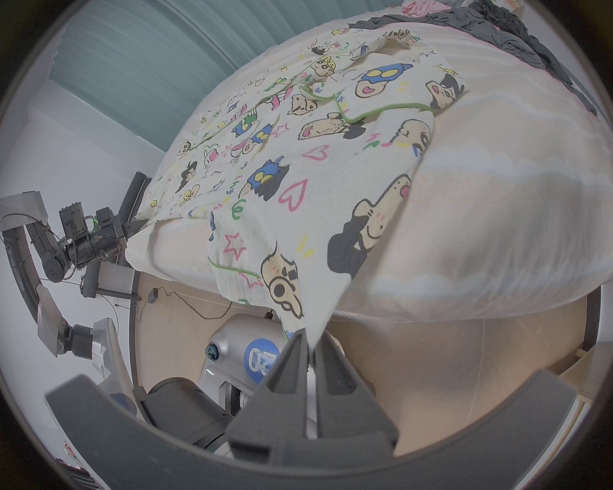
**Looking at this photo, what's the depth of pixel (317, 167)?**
105 mm

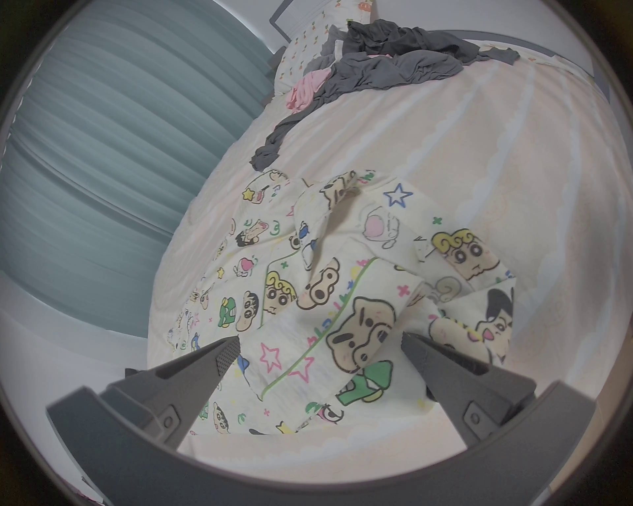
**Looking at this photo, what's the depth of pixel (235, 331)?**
194 mm

